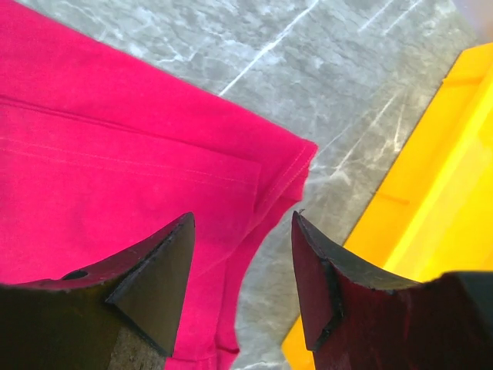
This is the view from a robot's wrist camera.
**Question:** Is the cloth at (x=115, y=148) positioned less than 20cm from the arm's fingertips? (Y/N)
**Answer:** Y

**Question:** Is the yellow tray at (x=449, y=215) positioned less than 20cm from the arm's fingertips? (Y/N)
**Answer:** N

